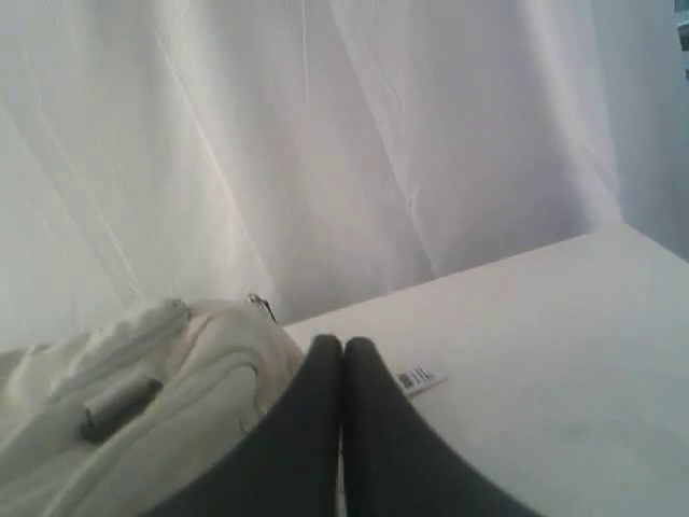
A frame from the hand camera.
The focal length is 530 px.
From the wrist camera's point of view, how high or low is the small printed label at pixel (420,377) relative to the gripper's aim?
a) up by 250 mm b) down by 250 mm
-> b
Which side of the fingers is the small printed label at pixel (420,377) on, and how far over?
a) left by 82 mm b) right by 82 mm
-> b
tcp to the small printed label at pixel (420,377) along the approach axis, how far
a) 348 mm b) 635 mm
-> a
